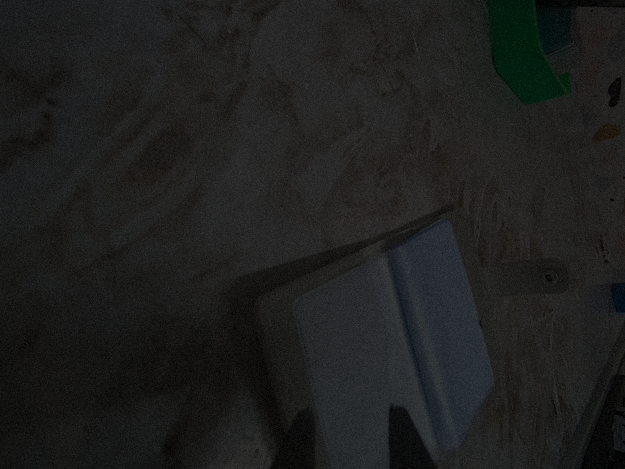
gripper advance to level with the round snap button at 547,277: 0.12 meters.
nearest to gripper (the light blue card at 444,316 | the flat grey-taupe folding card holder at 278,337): The flat grey-taupe folding card holder.
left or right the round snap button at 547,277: Right.
